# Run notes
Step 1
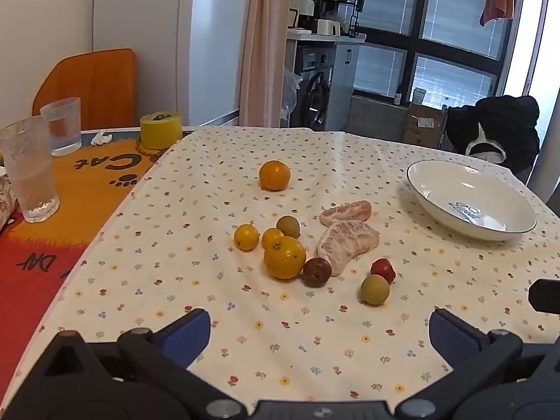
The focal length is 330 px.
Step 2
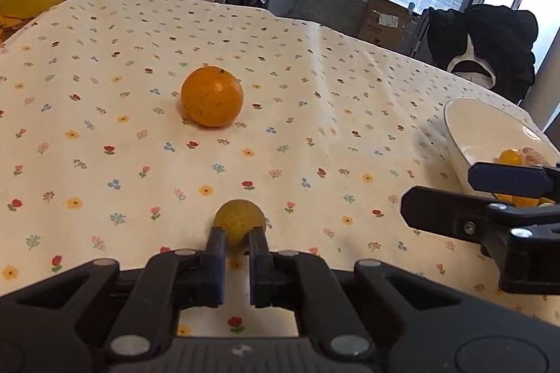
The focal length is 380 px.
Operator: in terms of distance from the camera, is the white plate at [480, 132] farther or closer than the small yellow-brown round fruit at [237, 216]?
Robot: Farther
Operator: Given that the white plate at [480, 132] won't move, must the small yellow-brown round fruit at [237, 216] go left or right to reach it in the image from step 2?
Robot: Right
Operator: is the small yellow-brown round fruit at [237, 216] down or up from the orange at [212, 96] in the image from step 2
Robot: Down
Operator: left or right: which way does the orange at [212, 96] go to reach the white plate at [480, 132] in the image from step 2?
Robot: Right
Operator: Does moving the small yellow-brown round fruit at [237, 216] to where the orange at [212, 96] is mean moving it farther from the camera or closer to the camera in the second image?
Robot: Farther
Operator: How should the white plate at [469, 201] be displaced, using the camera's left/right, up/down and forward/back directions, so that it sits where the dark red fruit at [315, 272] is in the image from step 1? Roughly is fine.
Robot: Left: 0.24 m, down: 0.08 m and back: 0.19 m
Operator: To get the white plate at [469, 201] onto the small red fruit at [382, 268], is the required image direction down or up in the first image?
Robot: Down
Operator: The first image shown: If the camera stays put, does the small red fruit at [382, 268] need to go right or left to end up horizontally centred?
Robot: Left
